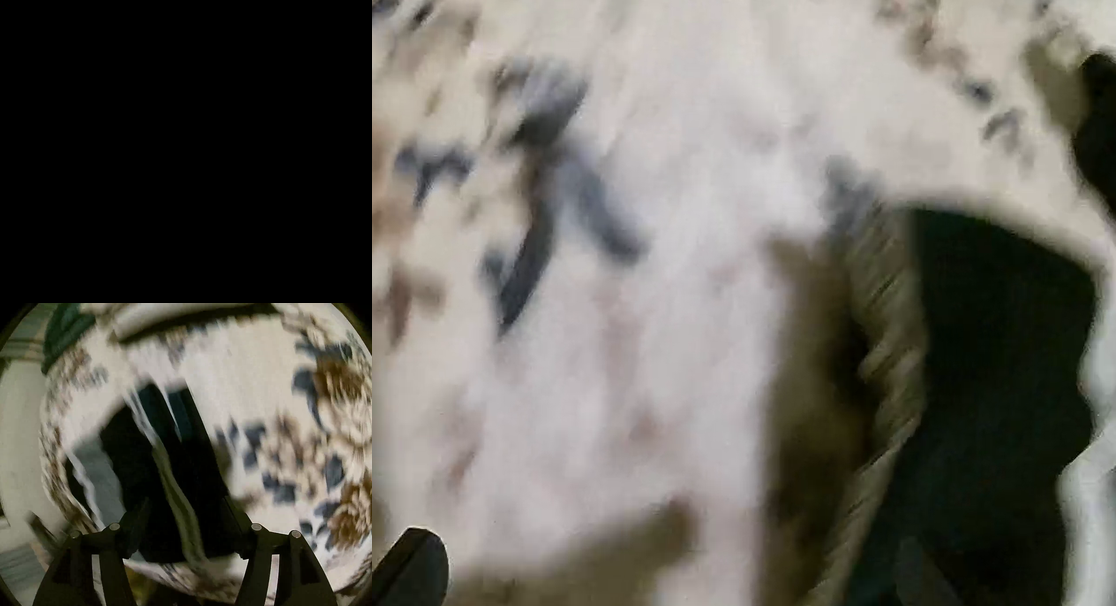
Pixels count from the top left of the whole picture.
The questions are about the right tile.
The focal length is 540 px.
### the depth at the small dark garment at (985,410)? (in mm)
165 mm

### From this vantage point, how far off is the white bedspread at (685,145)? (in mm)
186 mm

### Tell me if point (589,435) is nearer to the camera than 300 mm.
Yes

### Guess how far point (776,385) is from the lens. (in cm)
16.9 cm

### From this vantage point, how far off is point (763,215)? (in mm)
191 mm

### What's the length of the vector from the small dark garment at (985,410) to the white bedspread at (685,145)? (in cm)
13.6 cm

